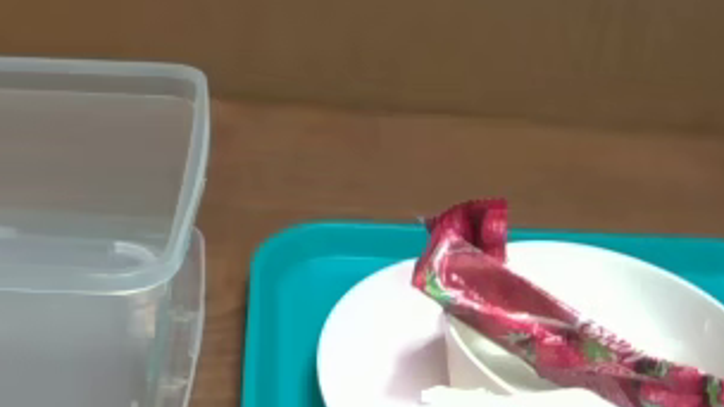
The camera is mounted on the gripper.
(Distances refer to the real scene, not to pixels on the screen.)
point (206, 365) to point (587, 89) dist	396 mm.
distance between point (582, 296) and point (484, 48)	278 mm.
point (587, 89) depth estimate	622 mm.
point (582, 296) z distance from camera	375 mm.
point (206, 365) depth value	349 mm.
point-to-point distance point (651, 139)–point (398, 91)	193 mm.
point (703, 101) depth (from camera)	631 mm.
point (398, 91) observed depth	618 mm.
